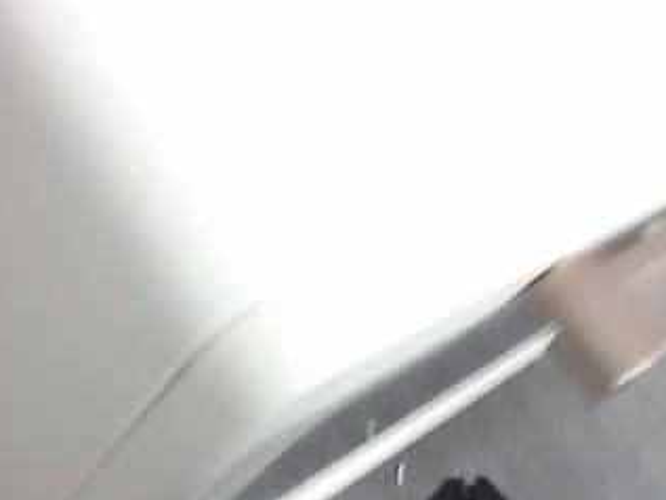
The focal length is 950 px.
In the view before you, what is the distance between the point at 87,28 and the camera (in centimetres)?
12.5

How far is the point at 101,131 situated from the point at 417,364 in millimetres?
58

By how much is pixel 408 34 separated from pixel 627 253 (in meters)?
0.073

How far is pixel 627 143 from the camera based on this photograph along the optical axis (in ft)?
0.619

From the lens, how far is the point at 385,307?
12.5 cm

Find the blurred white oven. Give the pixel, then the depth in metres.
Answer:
(200,68), 0.132 metres

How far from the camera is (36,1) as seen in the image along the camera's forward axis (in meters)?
0.124

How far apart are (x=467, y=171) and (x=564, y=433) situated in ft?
1.079

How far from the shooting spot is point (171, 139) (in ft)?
0.402

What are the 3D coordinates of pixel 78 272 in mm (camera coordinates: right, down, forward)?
(-32, 3, 128)

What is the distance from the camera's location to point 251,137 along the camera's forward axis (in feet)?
0.426

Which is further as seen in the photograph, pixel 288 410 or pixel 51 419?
pixel 51 419

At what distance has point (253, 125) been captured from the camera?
13.1cm

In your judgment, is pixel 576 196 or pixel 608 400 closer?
pixel 576 196

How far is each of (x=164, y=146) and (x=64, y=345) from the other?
0.034 metres

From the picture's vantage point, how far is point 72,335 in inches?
5.28

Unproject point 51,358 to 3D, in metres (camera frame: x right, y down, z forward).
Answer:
(-0.039, 0.015, 0.140)

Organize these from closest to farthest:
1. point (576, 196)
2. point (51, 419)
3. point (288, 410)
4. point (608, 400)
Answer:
point (288, 410)
point (51, 419)
point (576, 196)
point (608, 400)
